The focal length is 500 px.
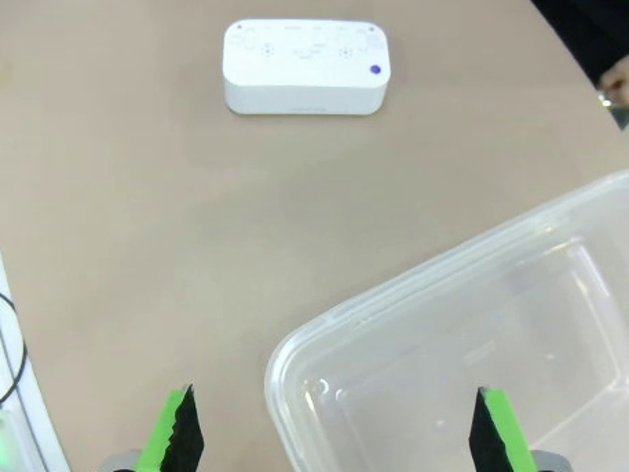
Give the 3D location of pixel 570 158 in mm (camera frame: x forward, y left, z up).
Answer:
(437, -246, 76)

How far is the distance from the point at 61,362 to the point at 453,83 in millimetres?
422

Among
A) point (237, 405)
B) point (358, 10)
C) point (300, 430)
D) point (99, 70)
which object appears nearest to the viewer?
point (300, 430)

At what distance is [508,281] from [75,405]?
1.192ft

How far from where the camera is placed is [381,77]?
389 millimetres

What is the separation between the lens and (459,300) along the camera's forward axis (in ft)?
1.27

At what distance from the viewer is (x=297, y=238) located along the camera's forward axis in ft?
1.29

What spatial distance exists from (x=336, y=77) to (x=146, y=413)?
298mm

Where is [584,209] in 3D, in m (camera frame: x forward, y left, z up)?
(0.324, -0.193, 0.020)

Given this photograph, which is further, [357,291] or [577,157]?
[577,157]

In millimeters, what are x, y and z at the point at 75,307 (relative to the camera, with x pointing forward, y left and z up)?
(364, 190, -56)

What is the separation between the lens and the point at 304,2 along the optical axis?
46.6 centimetres

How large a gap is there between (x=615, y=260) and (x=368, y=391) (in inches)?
9.55

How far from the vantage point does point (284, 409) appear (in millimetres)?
256

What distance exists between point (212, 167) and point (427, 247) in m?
0.19

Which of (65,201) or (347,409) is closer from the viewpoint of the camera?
(347,409)

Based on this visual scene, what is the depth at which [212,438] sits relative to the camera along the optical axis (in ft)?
1.13

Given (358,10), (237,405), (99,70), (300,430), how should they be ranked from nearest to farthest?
1. (300,430)
2. (237,405)
3. (99,70)
4. (358,10)

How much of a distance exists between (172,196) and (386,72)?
20.0 centimetres

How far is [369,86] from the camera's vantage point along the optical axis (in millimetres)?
387

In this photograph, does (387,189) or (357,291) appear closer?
(357,291)

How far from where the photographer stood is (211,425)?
1.136 feet

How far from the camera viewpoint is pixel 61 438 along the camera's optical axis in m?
0.33
